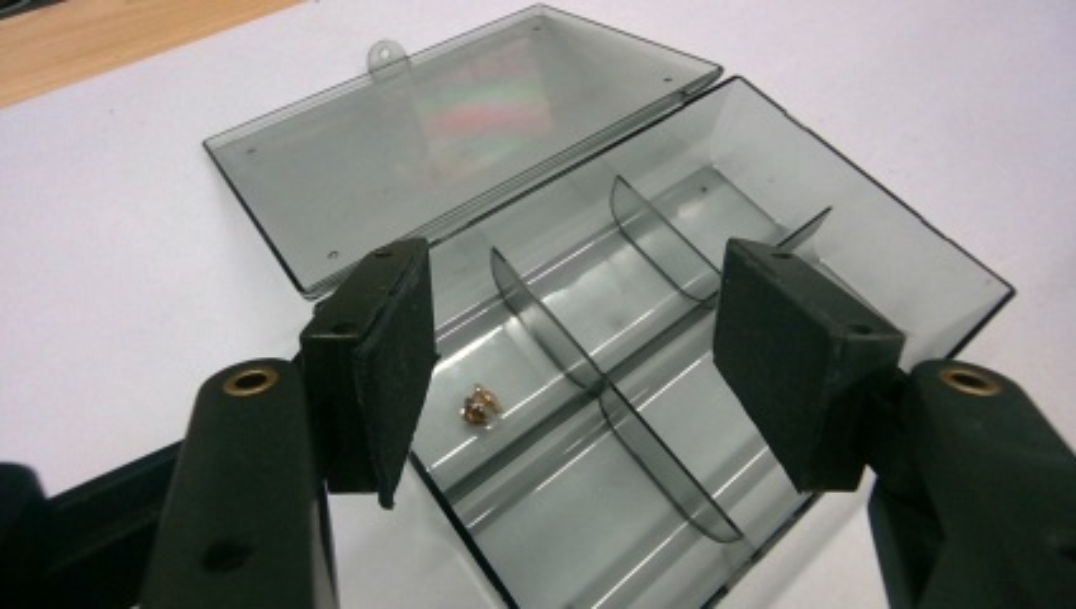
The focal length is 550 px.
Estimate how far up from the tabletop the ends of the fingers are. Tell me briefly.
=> I'd estimate 0.094 meters.
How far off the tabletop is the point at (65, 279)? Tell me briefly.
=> Its height is 0.000 meters.
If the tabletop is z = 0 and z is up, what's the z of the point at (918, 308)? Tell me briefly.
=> Its height is 0.018 meters.
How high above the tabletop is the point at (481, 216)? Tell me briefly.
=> Its height is 0.042 meters.
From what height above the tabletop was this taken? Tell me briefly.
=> It's 0.186 meters up.
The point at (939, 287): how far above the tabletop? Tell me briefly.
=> Its height is 0.032 meters.
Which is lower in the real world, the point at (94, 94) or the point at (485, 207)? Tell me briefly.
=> The point at (94, 94) is lower.
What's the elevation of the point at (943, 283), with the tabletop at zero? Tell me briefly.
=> It's 0.034 meters up.
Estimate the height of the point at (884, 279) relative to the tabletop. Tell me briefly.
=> It's 0.018 meters up.
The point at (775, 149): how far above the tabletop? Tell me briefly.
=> Its height is 0.032 meters.
